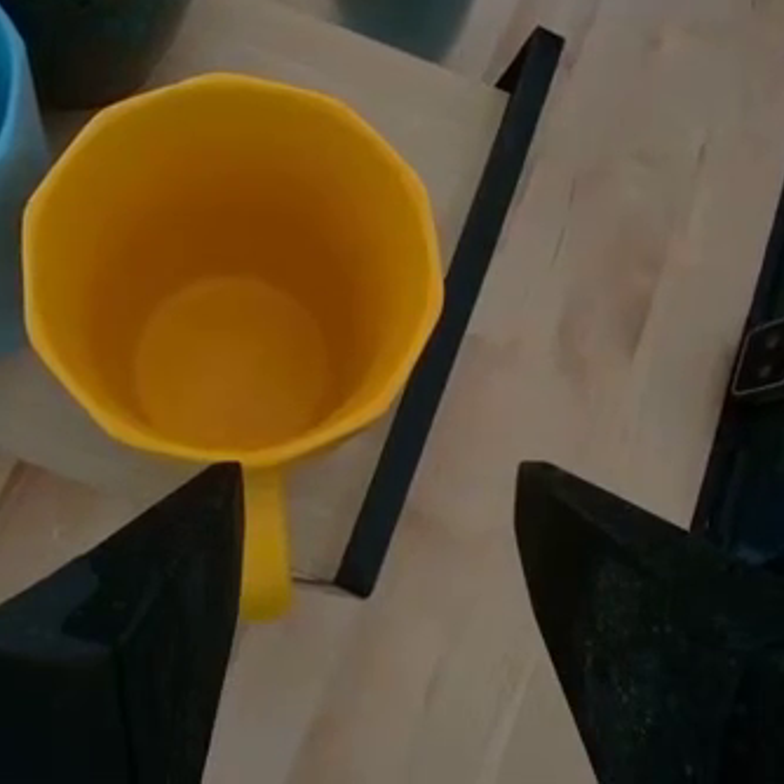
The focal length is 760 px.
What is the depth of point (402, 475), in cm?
24.9
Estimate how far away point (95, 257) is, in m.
0.183
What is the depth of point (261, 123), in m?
0.176
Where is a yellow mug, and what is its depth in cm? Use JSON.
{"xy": [233, 287], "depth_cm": 23.6}
